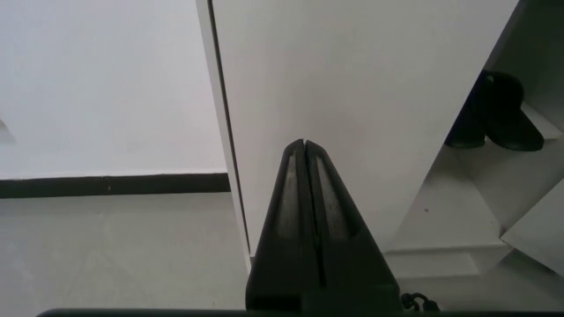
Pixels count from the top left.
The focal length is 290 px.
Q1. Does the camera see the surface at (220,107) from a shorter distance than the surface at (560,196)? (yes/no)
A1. yes

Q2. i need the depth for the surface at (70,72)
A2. The camera is 52.5cm from the surface at (70,72).

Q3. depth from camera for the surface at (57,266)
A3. 62.1cm, roughly.

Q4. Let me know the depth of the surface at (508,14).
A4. I'd say 22.0cm.

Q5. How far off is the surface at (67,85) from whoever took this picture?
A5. Roughly 54.3cm from the viewpoint.

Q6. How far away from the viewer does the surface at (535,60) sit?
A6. Looks like 45.5cm.

